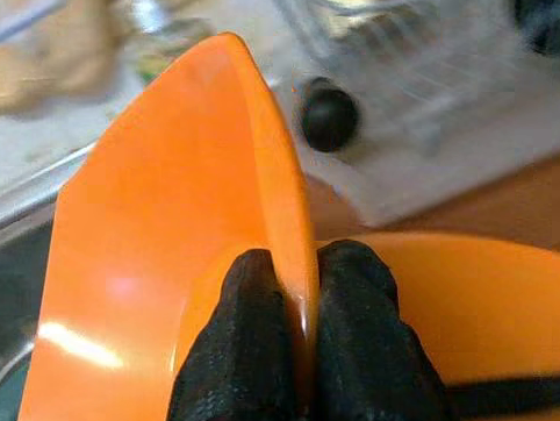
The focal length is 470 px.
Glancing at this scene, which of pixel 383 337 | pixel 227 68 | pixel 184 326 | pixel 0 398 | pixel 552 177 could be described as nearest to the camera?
pixel 383 337

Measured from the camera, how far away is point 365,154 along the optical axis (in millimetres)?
330

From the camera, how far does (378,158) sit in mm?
321

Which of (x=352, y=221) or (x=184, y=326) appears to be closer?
(x=184, y=326)

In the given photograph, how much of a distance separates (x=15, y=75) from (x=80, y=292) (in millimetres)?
402

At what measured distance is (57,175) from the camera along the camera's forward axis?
570 millimetres

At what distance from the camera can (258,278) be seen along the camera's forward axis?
7.8 centimetres

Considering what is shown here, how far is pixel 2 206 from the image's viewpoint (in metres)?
0.58

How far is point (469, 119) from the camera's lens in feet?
1.06

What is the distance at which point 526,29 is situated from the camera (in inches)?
12.76

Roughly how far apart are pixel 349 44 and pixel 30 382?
0.37 metres

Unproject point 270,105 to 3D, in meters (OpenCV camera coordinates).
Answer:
(-0.002, -0.021, 0.094)

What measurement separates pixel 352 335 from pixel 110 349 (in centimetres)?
17.4

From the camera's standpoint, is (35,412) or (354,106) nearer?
(35,412)

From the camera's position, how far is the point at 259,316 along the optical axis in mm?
69

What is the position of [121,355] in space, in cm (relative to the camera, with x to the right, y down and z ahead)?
(-7.2, 6.5, 20.6)

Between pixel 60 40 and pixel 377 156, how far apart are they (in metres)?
0.38

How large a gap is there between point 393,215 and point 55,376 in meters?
0.20

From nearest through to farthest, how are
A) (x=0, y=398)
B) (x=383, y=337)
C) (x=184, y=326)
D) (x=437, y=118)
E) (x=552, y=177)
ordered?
1. (x=383, y=337)
2. (x=184, y=326)
3. (x=552, y=177)
4. (x=437, y=118)
5. (x=0, y=398)

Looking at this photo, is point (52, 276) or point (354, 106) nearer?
point (52, 276)

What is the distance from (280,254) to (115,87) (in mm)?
523

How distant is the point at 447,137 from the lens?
317 millimetres

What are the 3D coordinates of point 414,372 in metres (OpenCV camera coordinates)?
(0.018, 0.021, 0.062)
